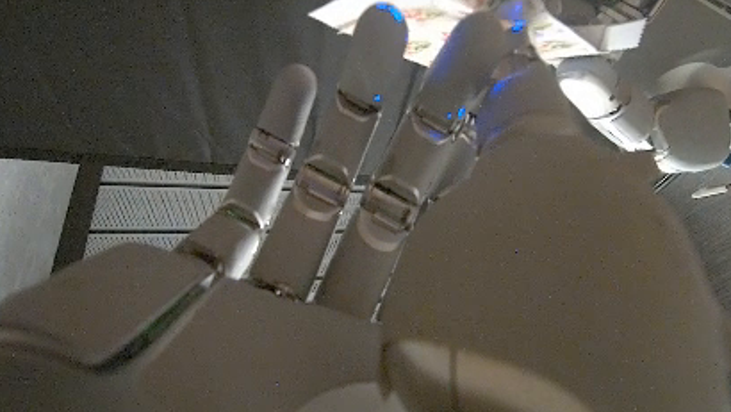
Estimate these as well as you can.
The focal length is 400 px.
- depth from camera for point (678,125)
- It's about 19.5 centimeters away.
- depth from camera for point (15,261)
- It's about 107.2 centimeters away.
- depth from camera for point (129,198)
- It's about 146.5 centimeters away.
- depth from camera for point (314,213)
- It's about 11.3 centimeters away.
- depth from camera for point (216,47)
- It's about 63.9 centimeters away.
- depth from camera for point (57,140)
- It's about 74.9 centimeters away.
